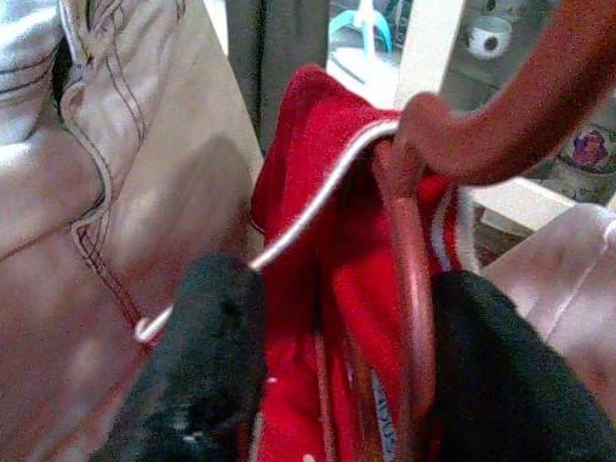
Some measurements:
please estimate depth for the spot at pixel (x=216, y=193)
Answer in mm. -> 330 millimetres
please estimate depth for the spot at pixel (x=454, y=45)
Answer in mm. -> 625 millimetres
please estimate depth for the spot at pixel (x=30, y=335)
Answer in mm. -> 211 millimetres
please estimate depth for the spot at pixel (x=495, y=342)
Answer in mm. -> 71 millimetres
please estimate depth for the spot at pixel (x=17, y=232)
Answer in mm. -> 180 millimetres
